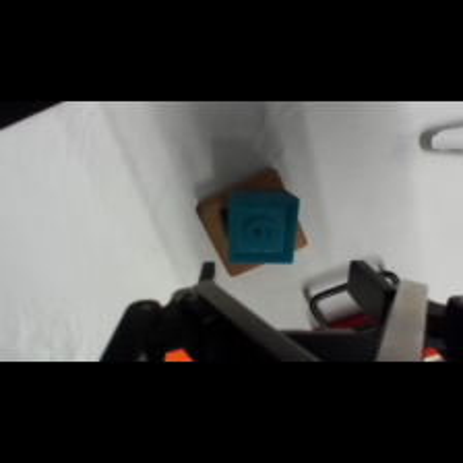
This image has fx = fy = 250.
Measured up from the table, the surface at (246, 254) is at 0.087 meters.
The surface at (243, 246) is 0.088 meters above the table.
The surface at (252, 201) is 0.087 meters above the table.
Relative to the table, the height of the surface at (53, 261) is 0.000 meters.
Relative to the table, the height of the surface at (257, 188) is 0.037 meters.
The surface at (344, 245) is 0.000 meters above the table.
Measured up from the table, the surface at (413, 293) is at 0.186 meters.
